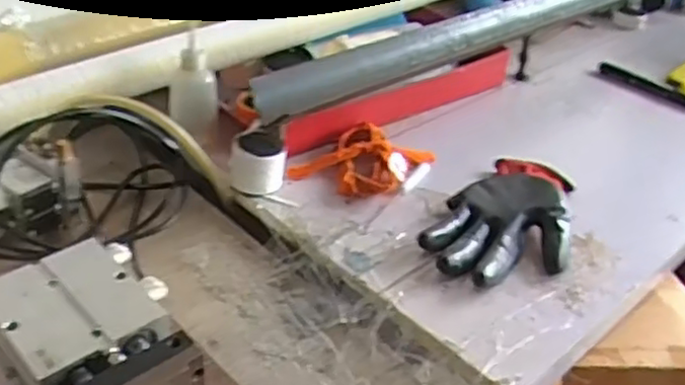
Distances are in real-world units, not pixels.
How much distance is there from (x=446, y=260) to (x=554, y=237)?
0.114m

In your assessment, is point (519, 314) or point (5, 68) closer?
point (519, 314)

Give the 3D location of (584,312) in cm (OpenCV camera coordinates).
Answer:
(20.3, 10.1, 59.9)

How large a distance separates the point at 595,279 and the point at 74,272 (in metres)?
0.438

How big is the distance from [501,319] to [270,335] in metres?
0.189

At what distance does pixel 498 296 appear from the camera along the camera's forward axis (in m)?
0.609

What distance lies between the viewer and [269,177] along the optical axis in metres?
0.693

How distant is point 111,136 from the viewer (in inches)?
30.90

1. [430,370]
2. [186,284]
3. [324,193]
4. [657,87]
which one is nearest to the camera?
[430,370]

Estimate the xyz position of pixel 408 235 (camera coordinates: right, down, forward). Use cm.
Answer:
(6.2, 4.0, 66.5)

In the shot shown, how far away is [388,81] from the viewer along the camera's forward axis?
2.660 ft

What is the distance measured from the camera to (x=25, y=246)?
63.2cm

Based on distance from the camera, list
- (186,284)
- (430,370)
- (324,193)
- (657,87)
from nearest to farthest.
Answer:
1. (430,370)
2. (186,284)
3. (324,193)
4. (657,87)

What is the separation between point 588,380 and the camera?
745 millimetres

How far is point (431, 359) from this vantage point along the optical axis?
1.809ft

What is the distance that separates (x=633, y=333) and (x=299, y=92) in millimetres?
431

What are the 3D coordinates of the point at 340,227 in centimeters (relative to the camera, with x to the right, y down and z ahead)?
(-0.1, 3.2, 66.2)

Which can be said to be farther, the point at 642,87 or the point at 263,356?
the point at 642,87

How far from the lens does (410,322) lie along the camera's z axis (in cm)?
57.4

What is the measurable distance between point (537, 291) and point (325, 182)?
0.753ft

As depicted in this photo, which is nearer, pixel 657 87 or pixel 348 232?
pixel 348 232

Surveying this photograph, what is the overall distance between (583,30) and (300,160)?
0.635m

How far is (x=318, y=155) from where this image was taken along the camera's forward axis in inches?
29.56
